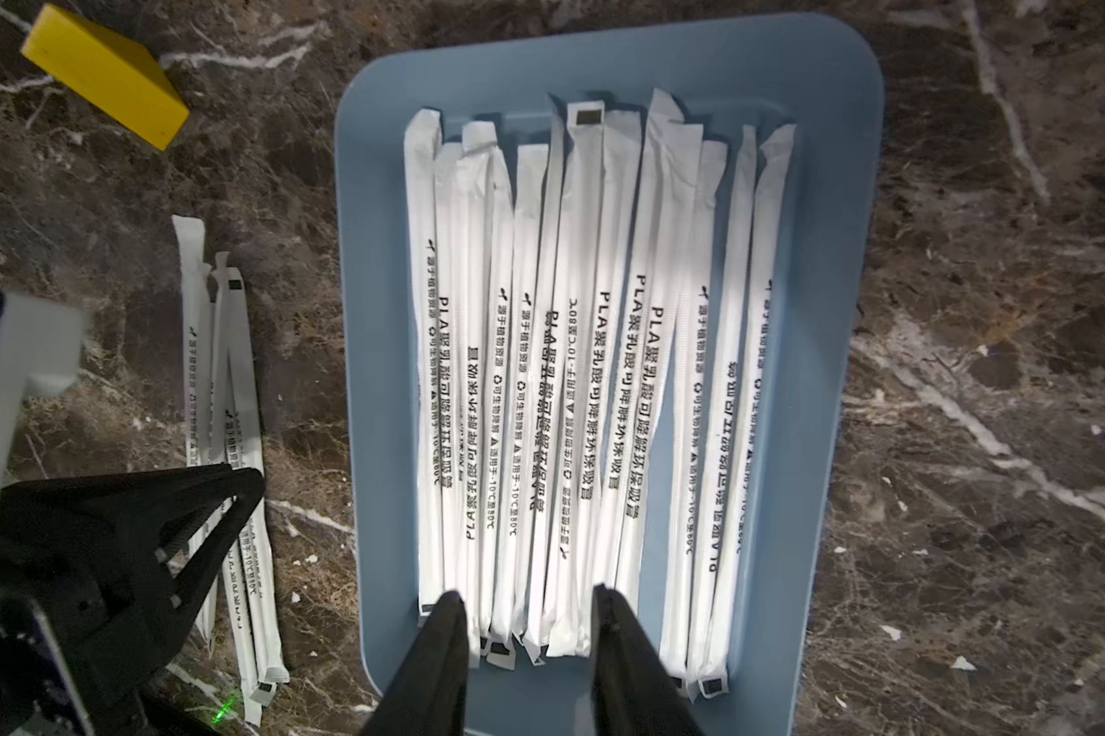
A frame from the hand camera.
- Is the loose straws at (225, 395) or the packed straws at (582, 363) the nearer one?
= packed straws
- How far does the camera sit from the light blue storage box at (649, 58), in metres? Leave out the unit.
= 0.153
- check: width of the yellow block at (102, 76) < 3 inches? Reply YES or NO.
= YES
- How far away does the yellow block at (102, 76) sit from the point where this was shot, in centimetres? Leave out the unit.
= 21.2
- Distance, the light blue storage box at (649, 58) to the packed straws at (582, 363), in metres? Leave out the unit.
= 0.109
